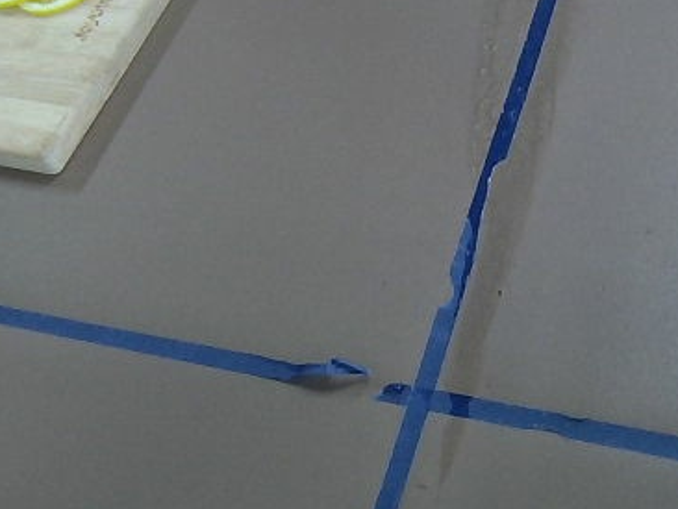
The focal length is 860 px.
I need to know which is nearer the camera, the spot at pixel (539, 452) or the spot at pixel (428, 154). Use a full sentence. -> Of the spot at pixel (428, 154) and the spot at pixel (539, 452), the one nearer the lens is the spot at pixel (539, 452).
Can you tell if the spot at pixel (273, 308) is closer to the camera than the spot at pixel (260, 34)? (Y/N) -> Y
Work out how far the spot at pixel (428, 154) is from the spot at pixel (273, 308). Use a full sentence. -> distance from the spot at pixel (428, 154) to the spot at pixel (273, 308) is roughly 4.4 inches
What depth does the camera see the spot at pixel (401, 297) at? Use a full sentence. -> The picture puts the spot at pixel (401, 297) at a depth of 15.6 inches.
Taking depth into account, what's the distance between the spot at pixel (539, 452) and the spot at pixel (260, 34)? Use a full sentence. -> The real-world distance between the spot at pixel (539, 452) and the spot at pixel (260, 34) is approximately 12.0 inches.
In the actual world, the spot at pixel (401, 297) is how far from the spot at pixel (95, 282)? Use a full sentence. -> The 3D distance between the spot at pixel (401, 297) and the spot at pixel (95, 282) comes to 6.3 inches.
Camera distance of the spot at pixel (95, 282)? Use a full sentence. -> Seen from the camera, the spot at pixel (95, 282) lies at a depth of 17.7 inches.
